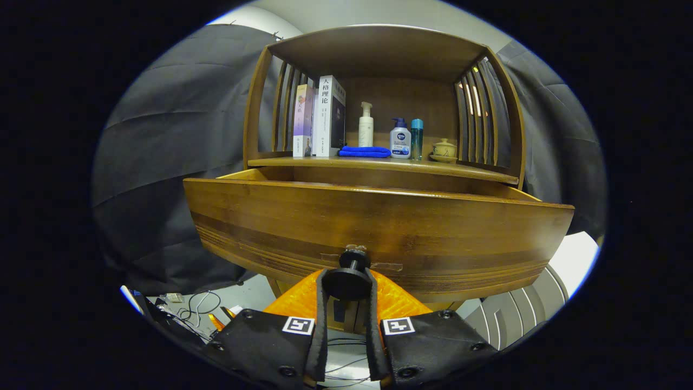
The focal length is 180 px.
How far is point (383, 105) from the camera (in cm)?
53.5
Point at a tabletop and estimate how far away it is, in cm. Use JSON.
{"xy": [487, 172], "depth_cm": 24.8}
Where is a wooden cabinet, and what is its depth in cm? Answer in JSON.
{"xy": [254, 108], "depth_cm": 30.1}
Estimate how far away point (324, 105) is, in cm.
38.6
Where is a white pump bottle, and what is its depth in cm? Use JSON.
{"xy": [366, 125], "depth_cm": 47.5}
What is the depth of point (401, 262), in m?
0.149
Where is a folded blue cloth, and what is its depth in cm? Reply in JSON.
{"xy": [364, 152], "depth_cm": 44.6}
